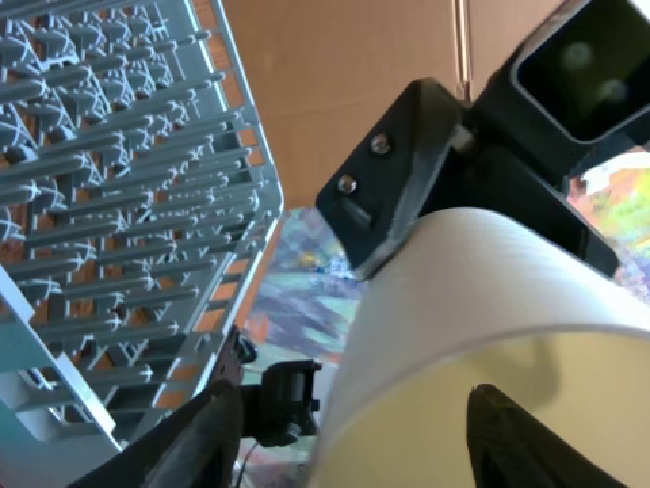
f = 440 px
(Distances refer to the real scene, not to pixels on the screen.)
line length the spot at <647, 111> to the spot at <0, 190>	38.6cm.
the spot at <268, 86> distance from the spot at <188, 239>	42.1cm.
depth to the spot at <234, 296>	51.4cm.
the spot at <268, 86> distance to camera	87.0cm.
closer one (the spot at <0, 190>, the spot at <646, 31>)	The spot at <646, 31>.
point-to-point distance the spot at <234, 296>–the spot at <646, 31>	45.1cm.
the spot at <188, 239> depth from viewpoint	58.6cm.
